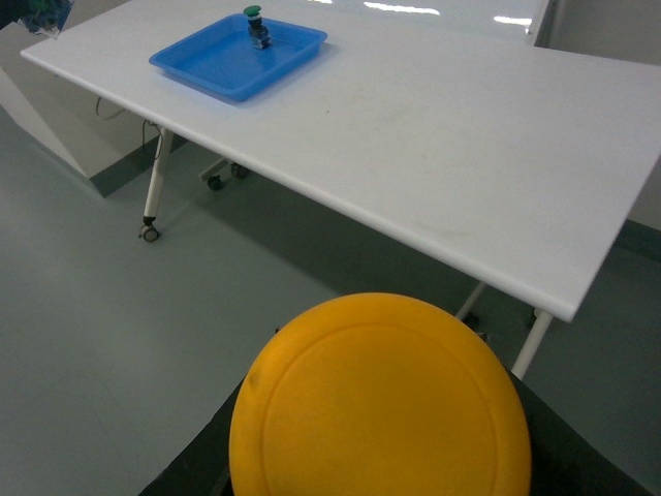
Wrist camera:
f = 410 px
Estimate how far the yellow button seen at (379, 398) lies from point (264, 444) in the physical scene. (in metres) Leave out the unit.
0.019

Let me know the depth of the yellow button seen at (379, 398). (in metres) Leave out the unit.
0.066

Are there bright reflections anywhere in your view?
Yes, near the top edge.

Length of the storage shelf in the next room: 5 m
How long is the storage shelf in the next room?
5 m

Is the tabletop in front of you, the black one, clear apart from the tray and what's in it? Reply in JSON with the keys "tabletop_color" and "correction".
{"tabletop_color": "white", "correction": "The tabletop is white, not black."}

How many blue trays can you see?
You can see one blue tray.

